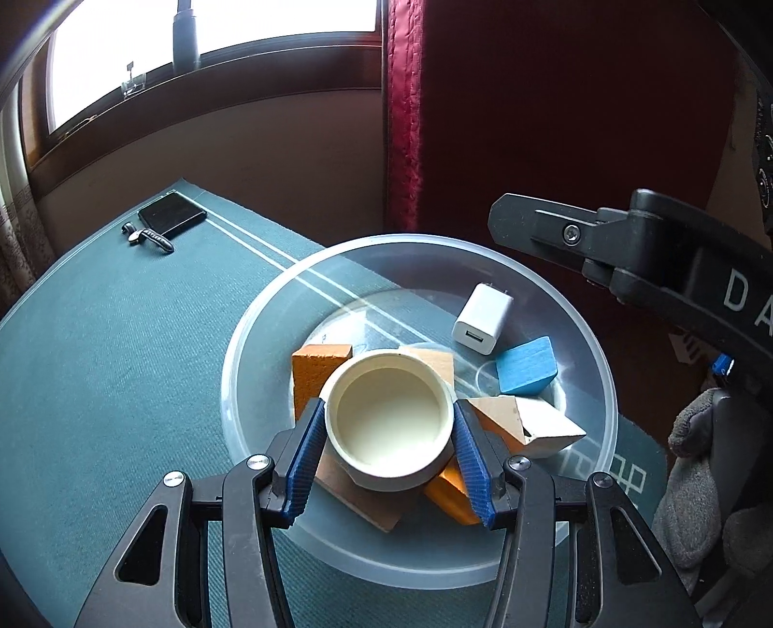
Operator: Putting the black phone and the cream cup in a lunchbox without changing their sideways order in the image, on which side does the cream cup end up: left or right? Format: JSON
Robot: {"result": "right"}
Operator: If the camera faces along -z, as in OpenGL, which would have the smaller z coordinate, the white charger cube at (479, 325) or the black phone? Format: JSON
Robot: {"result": "the black phone"}
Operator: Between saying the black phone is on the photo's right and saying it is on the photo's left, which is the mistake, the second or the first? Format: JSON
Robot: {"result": "the first"}
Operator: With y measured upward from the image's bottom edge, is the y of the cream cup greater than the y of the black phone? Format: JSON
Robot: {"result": "no"}
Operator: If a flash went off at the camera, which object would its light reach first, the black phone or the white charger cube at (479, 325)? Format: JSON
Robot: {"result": "the white charger cube"}
